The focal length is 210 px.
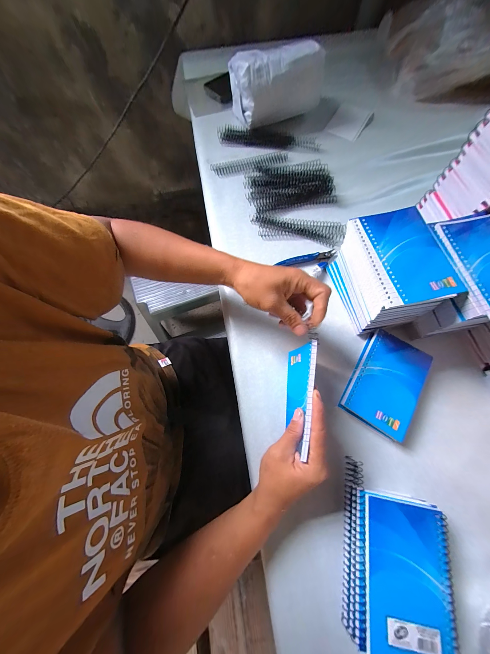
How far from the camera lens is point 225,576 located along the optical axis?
0.706 feet

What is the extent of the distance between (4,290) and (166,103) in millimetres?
1128

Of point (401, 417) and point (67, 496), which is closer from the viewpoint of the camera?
point (67, 496)

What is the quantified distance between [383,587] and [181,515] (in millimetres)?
267

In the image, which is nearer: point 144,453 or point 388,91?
point 144,453

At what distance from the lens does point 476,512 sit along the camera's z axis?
0.259 metres

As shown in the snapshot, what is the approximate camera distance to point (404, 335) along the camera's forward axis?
32.9 cm

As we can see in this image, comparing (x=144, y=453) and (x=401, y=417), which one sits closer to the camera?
(x=144, y=453)

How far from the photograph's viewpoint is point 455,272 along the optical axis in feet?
0.810

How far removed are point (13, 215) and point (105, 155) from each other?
3.554 feet

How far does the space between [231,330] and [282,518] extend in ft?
0.851

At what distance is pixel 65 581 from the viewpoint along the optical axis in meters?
0.155

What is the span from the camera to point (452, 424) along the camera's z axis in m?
0.291

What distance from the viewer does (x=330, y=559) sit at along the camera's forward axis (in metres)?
0.246

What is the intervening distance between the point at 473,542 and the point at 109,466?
42.7cm

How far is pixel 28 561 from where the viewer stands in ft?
0.452

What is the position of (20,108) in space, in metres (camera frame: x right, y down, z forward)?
(-0.805, -0.785, 0.751)

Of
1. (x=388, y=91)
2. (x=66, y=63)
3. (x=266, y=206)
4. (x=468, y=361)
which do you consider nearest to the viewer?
(x=468, y=361)

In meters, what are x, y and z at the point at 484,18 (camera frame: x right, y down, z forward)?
(0.555, -0.714, 0.481)

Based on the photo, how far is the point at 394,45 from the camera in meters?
0.526

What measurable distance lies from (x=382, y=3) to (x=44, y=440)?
52.17 inches

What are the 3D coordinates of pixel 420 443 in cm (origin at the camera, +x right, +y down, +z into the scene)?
(24.0, 15.9, 28.6)

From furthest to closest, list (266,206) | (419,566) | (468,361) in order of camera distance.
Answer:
(266,206) > (468,361) > (419,566)
